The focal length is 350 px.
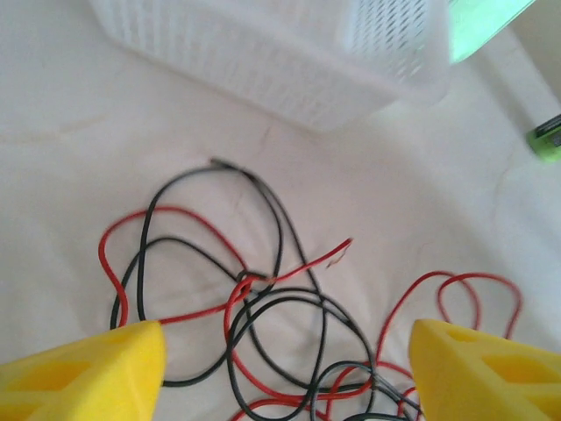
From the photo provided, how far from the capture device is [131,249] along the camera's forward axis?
208 millimetres

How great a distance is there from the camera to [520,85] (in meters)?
0.495

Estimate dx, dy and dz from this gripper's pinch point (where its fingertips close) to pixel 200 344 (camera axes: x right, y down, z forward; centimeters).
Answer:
(-4.9, 4.5, 11.0)

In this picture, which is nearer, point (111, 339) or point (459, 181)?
point (111, 339)

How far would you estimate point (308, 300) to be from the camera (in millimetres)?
236

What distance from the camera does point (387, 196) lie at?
30.7cm

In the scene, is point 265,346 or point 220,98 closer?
point 265,346

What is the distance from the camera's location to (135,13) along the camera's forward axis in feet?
0.699

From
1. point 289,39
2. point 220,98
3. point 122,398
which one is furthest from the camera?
point 220,98

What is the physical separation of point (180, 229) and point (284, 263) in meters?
0.075

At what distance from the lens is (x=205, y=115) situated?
0.264m

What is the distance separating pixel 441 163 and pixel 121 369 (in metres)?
0.356

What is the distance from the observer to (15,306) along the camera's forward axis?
176 mm

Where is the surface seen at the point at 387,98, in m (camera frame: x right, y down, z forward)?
(0.071, -0.074, 0.228)

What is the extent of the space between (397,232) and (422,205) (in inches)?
1.81

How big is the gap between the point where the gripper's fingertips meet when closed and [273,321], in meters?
0.138

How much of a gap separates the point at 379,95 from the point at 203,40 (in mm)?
120

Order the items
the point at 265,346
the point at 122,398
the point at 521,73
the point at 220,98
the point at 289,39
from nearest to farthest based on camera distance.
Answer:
the point at 122,398 → the point at 289,39 → the point at 265,346 → the point at 220,98 → the point at 521,73

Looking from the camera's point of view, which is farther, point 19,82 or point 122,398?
point 19,82

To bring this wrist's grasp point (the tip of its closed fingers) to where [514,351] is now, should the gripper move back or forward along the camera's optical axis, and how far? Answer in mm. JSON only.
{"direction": "back", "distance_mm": 22}

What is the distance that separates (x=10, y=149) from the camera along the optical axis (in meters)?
0.202

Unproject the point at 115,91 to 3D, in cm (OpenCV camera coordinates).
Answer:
(-11.7, -8.4, 24.2)

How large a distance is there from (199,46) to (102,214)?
0.127 m

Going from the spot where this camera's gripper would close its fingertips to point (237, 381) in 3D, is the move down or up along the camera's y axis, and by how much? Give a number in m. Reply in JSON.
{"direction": "down", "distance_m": 0.067}

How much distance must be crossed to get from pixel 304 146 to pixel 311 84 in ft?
0.200

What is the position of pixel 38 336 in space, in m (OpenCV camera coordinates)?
(-0.125, 0.065, 0.175)

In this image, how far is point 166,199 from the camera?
0.229m
